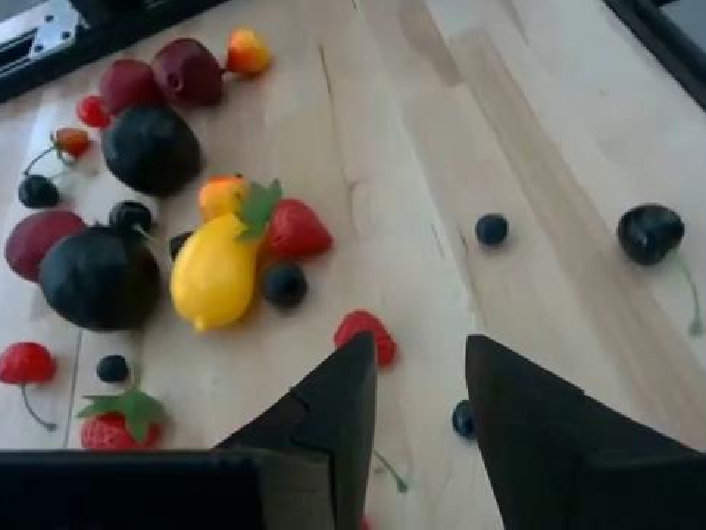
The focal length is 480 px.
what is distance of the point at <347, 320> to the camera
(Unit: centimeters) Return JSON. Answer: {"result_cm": 21.2}
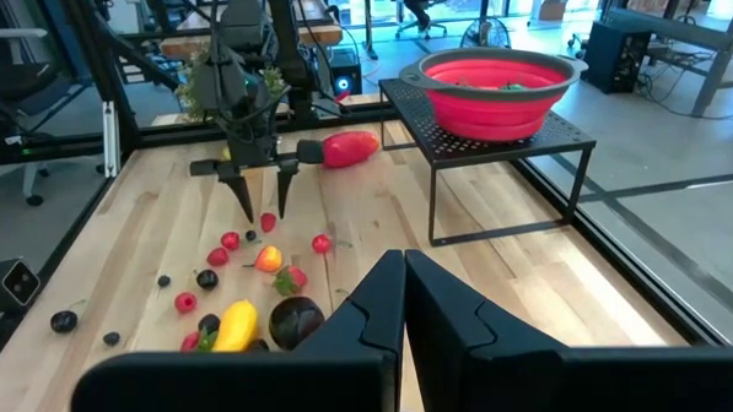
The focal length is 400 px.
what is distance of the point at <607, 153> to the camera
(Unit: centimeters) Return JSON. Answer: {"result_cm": 235.1}
